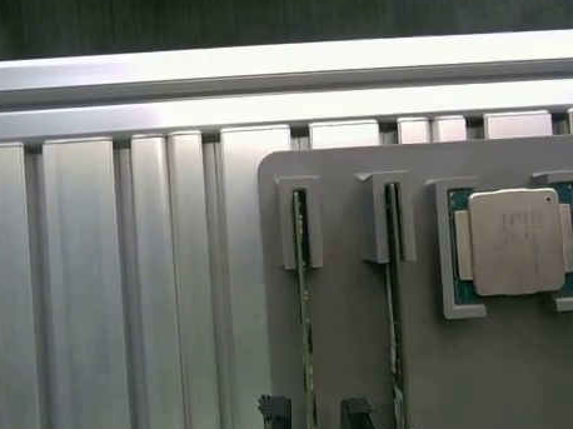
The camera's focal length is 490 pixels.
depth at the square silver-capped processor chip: 0.201 metres
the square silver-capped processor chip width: 0.037 metres
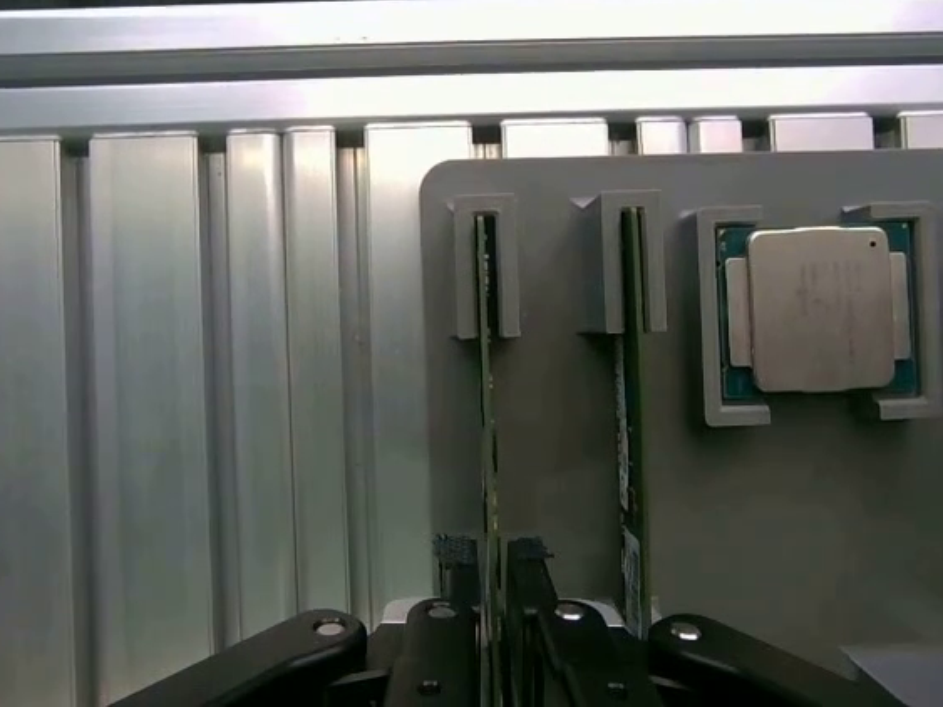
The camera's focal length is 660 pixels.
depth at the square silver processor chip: 0.172 metres
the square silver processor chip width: 0.038 metres
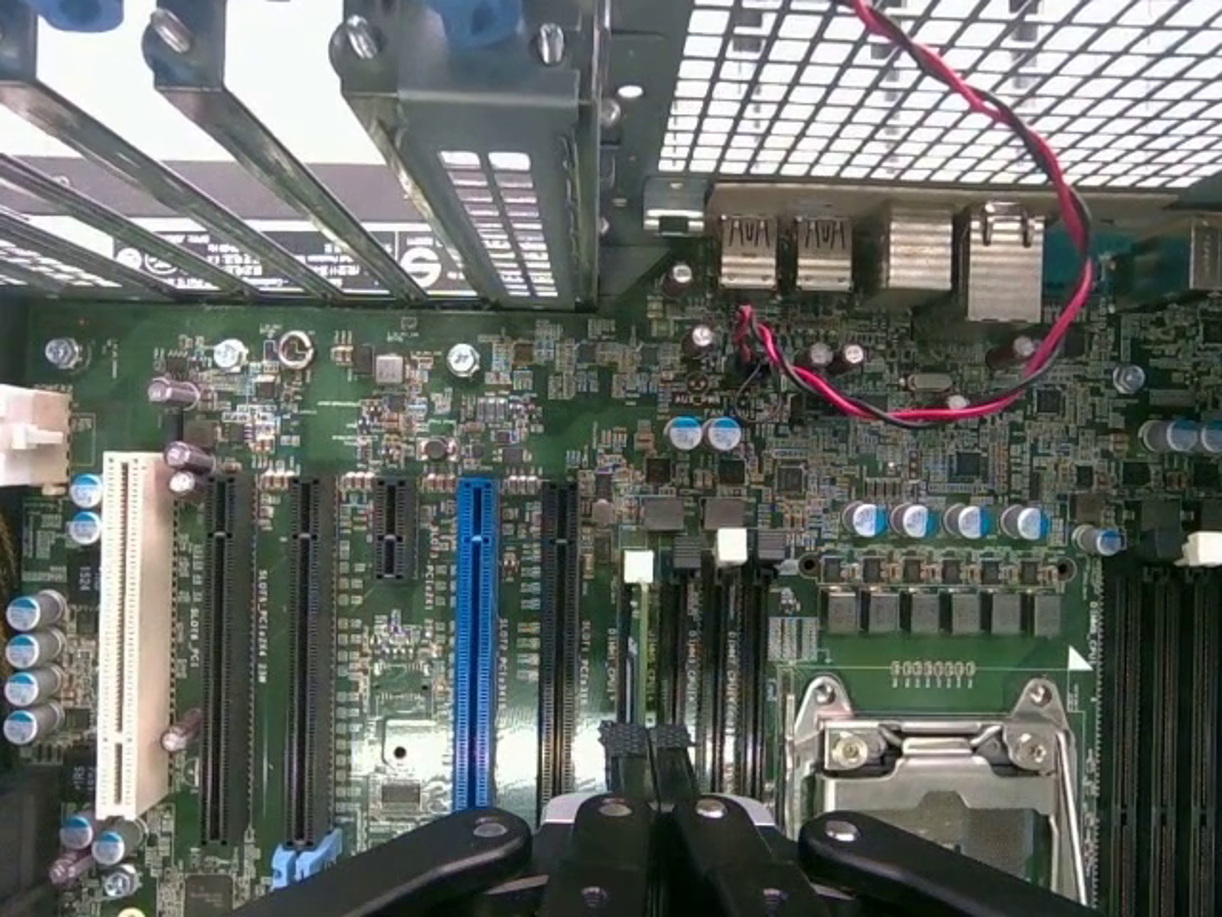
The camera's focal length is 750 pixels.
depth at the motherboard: 0.191 metres
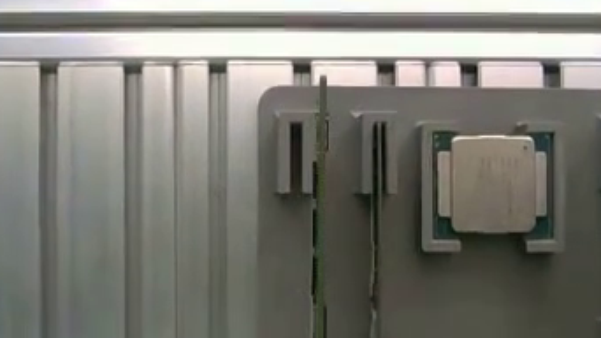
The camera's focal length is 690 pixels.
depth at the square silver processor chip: 0.308 metres
